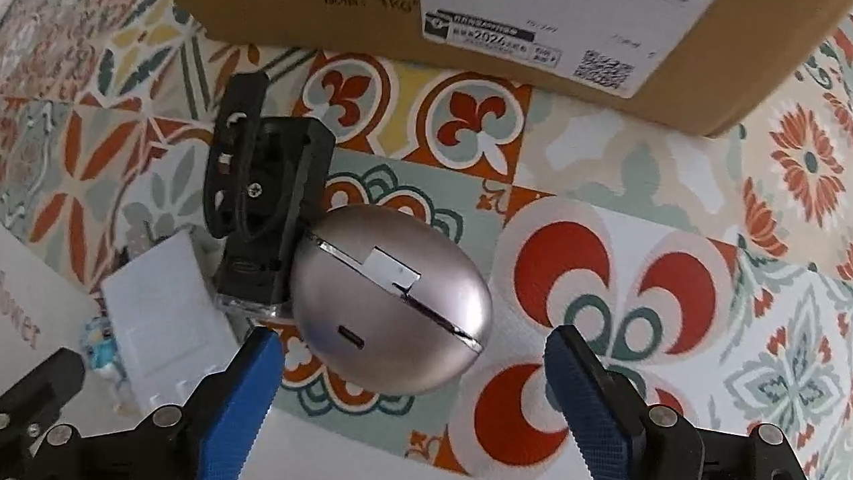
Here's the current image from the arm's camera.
Q1. To pick up the silver mouse, how wide is it across? Measure in meters.
A1. 0.060

Q2. how far away is the silver mouse from the camera in this shot
Measure in meters.
A2. 0.106

